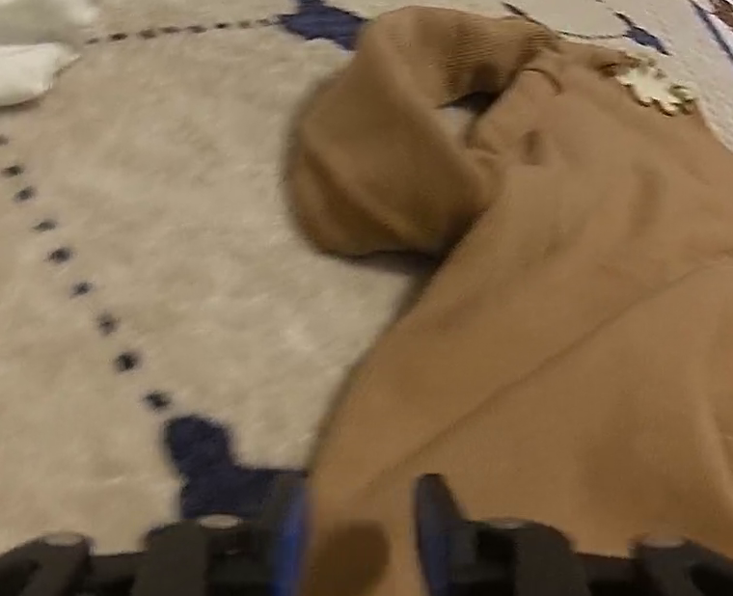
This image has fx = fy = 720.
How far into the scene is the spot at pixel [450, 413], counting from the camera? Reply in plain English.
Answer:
From the lens, the spot at pixel [450, 413] is about 21.7 cm away.
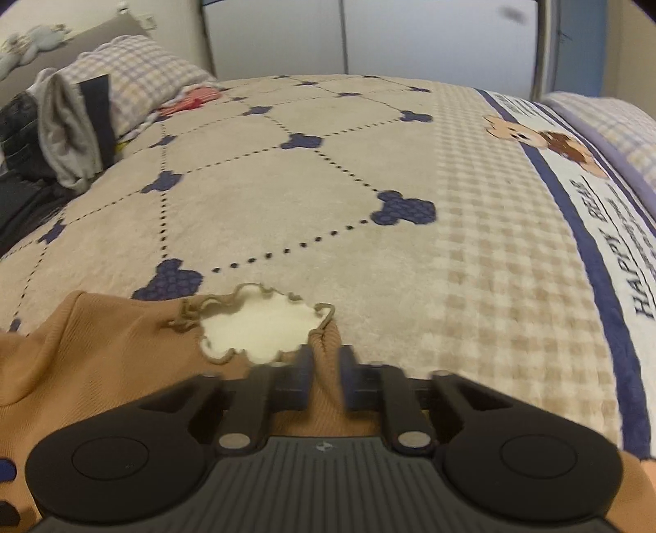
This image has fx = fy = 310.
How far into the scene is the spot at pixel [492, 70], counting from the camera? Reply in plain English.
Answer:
From the lens, the spot at pixel [492, 70] is about 93.0 cm away.
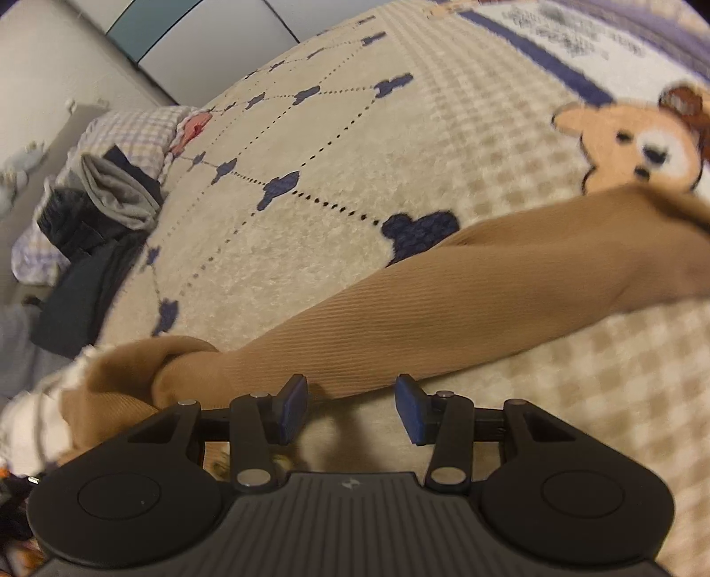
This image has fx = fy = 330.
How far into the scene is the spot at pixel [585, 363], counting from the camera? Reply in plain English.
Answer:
From the lens, the spot at pixel [585, 363] is about 13.1 cm away.
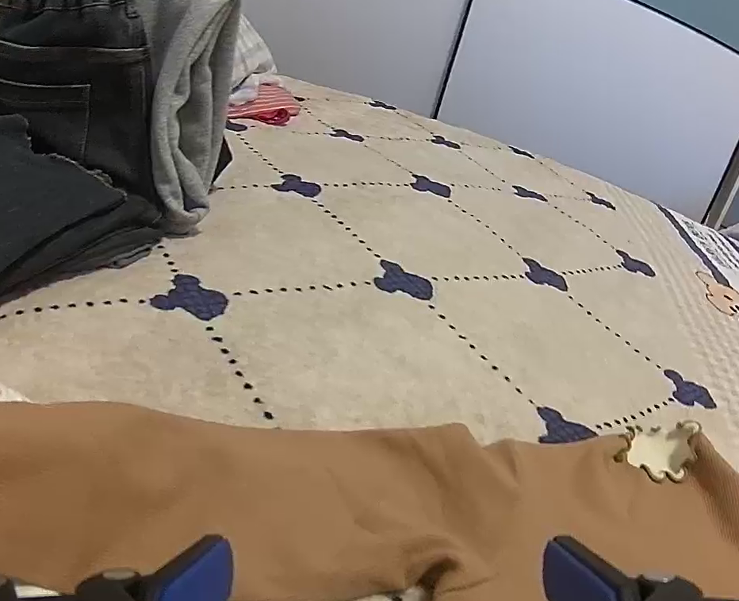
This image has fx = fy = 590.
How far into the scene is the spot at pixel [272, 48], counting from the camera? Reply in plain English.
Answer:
From the lens, the spot at pixel [272, 48] is about 162.8 cm away.
